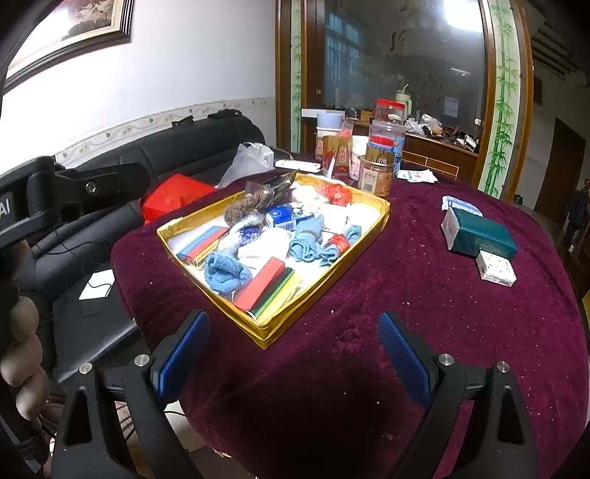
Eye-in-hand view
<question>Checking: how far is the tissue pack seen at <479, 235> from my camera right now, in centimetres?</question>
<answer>Roughly 28.5 centimetres</answer>
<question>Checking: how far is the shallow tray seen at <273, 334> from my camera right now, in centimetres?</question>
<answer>Roughly 19.5 centimetres</answer>
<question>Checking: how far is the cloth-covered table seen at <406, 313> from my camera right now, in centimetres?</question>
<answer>Roughly 23.3 centimetres</answer>
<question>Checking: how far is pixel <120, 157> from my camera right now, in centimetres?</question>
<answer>Roughly 84.6 centimetres</answer>
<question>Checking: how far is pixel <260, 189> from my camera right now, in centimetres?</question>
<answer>Roughly 37.1 centimetres</answer>
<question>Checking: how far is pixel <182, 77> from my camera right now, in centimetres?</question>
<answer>Roughly 104.6 centimetres</answer>
